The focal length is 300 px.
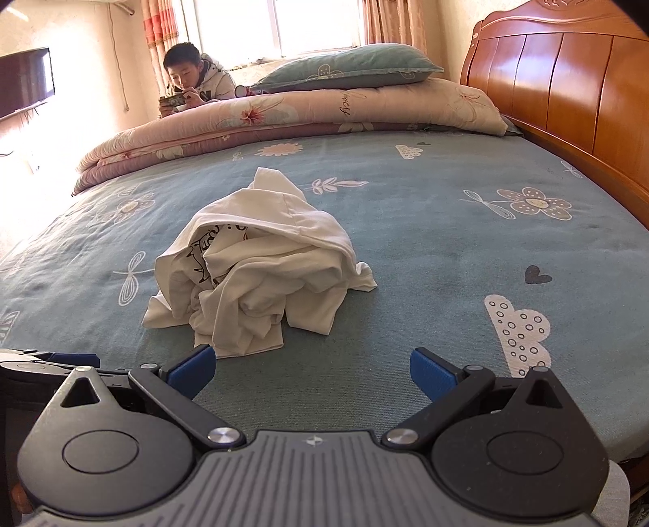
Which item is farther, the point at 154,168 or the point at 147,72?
the point at 147,72

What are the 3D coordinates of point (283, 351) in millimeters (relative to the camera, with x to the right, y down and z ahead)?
(-29, 68, 278)

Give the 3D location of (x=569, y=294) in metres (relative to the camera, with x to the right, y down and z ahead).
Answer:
(0.304, 0.019, 0.264)

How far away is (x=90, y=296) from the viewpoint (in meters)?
0.39

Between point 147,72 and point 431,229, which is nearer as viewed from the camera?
point 431,229

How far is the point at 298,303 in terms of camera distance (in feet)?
0.98

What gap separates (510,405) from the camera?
0.199 feet

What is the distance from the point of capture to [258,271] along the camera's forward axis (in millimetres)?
244

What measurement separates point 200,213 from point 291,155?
1.925 feet

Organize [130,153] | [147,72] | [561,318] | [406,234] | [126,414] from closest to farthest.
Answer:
[126,414], [561,318], [406,234], [130,153], [147,72]

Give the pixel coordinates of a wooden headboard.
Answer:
[568,81]

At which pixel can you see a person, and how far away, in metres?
(195,77), 1.180 metres

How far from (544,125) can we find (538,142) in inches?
2.75

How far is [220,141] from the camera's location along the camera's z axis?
1.02 meters

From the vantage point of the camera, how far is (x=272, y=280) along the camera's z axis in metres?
0.25

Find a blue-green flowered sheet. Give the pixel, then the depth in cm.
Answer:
(426, 251), 37.0 cm

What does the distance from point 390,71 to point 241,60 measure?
6.526ft

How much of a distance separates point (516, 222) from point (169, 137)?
1197 millimetres

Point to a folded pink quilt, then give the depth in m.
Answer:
(284, 118), 0.937 m

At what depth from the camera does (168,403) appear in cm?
6.7

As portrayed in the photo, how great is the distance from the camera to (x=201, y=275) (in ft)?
0.96

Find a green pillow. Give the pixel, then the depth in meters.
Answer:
(349, 67), 0.895 meters
